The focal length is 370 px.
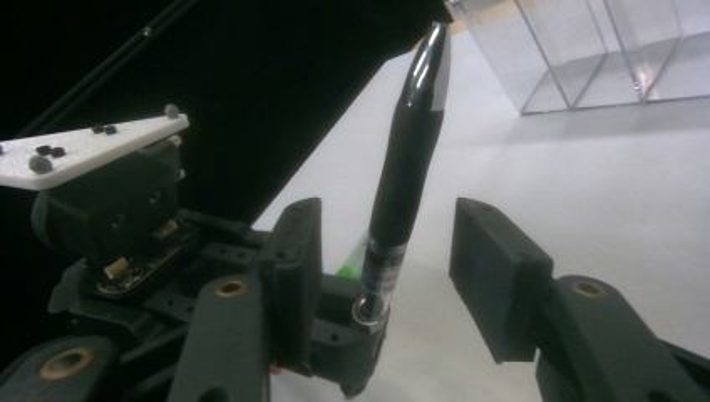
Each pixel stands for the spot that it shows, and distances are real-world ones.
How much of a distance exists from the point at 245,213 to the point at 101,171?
1.146m

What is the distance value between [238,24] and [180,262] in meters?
1.244

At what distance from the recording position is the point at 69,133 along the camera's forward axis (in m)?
0.160

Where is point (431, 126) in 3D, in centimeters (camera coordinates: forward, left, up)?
(8.5, -1.8, 1.7)

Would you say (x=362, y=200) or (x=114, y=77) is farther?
(x=114, y=77)

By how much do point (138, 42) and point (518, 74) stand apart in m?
1.177

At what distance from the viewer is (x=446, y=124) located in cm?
34.5

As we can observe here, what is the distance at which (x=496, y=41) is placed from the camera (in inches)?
9.25

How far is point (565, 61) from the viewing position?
217 mm

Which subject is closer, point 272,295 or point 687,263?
point 272,295

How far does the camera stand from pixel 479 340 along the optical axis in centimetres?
18.2

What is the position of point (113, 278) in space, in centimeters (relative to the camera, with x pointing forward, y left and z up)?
(14.9, 9.9, -3.2)

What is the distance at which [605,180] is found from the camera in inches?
7.68

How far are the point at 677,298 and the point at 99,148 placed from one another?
0.234 m

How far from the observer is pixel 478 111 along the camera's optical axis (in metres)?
0.325

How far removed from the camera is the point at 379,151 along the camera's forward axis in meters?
0.403

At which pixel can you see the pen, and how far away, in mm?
(411,143), 87 mm

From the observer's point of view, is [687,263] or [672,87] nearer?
[687,263]
